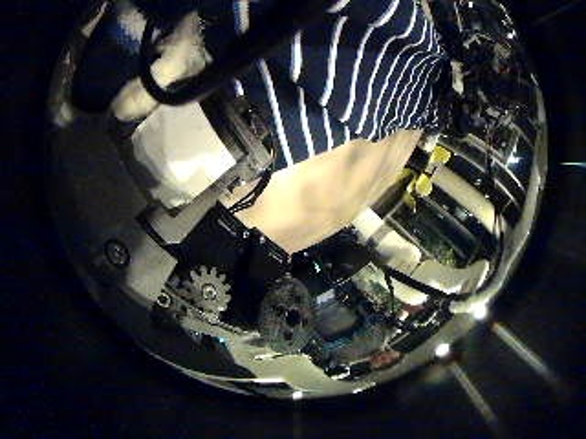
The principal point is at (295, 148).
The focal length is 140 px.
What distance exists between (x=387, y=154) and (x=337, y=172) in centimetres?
16.1

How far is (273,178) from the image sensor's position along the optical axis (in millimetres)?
172

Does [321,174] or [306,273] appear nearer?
[321,174]

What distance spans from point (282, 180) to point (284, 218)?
0.090 meters

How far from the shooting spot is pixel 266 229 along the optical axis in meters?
0.216

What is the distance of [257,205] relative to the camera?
0.595 feet

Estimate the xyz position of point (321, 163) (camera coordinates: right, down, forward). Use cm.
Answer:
(3.8, 2.3, 19.7)

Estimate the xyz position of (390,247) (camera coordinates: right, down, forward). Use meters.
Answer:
(0.323, 0.337, 0.337)

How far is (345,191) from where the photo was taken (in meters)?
0.268

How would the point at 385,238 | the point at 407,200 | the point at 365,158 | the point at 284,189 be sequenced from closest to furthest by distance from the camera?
the point at 284,189 < the point at 365,158 < the point at 385,238 < the point at 407,200

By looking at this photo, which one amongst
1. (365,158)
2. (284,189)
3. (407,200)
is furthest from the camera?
(407,200)

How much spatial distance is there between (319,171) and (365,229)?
40.8 cm

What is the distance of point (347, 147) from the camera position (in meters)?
0.208

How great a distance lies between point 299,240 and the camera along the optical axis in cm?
29.2

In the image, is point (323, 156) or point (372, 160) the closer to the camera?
point (323, 156)

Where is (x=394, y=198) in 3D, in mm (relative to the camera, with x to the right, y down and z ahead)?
(2795, 1420, 3225)

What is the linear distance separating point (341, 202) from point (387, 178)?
18.9cm

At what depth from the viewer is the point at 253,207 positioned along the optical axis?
0.591 ft

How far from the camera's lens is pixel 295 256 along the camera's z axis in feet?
1.504

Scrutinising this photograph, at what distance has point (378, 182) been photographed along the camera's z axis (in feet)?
1.100

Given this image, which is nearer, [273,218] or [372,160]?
[273,218]

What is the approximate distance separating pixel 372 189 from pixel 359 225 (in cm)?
21.4

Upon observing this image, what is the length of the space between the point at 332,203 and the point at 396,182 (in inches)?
119.30
